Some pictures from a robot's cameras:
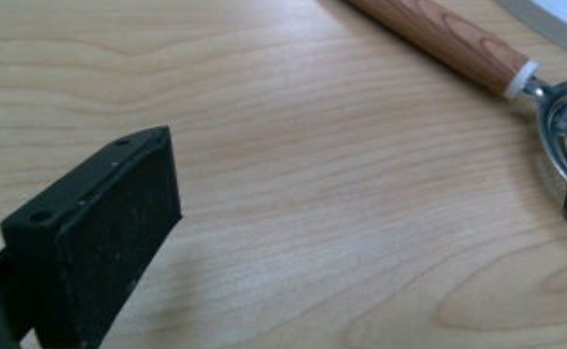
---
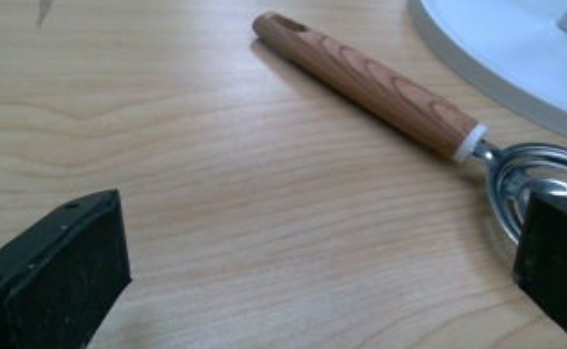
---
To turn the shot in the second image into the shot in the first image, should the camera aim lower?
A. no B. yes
B. yes
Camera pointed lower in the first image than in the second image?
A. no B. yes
B. yes
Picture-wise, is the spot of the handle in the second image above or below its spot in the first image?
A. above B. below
B. below
